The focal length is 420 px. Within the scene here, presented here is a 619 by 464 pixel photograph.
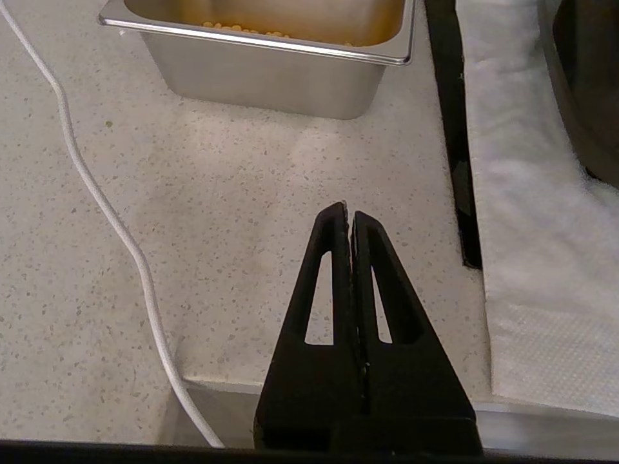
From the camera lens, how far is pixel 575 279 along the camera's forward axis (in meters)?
0.327

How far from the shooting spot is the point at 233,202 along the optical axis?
1.146ft

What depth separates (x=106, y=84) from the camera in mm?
414

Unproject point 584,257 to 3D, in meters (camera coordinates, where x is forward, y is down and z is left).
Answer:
(0.338, 0.020, -0.221)

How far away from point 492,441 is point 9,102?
501 millimetres

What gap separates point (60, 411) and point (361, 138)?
1.060ft

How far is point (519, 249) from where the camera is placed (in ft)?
1.111

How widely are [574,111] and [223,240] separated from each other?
0.299 metres

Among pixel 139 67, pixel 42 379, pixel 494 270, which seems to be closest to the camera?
pixel 42 379

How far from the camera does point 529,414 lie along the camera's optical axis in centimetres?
28.3

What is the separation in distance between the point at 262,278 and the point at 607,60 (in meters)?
0.297

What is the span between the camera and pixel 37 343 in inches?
10.81

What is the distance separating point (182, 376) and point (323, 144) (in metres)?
0.236

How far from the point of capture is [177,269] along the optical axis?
31.1cm

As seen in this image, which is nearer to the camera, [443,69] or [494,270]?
[494,270]

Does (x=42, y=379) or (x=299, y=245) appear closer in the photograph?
(x=42, y=379)

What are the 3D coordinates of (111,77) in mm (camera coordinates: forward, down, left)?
(420, -157, 200)

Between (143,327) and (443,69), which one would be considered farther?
(443,69)

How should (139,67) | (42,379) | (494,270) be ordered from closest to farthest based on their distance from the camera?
(42,379) < (494,270) < (139,67)

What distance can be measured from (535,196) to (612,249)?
0.238ft

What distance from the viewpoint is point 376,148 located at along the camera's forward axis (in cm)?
39.8

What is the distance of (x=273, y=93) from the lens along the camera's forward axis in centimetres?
38.0

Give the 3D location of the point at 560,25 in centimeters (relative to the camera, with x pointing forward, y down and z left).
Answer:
(34.9, -17.1, -20.7)
